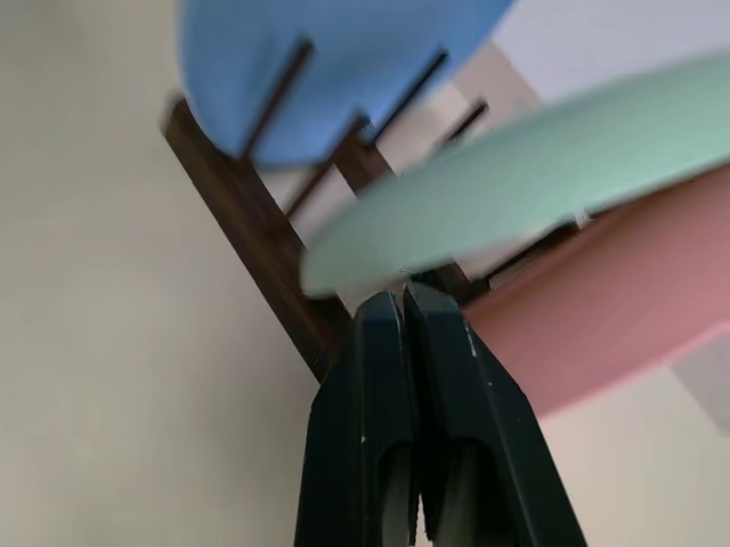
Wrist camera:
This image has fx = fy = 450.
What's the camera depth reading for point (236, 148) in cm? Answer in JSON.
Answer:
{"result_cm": 20.7}
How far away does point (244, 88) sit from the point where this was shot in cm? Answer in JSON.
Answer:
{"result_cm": 18.3}
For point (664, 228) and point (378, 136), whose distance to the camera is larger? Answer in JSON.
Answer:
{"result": "point (378, 136)"}
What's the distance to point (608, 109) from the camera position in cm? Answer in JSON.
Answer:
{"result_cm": 9.3}
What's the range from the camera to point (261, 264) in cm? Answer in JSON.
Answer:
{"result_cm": 21.4}
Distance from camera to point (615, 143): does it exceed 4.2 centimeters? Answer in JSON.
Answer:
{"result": true}
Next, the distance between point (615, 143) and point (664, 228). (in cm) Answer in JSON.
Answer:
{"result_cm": 3.3}
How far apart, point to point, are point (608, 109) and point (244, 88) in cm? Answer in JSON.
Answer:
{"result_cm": 14.1}
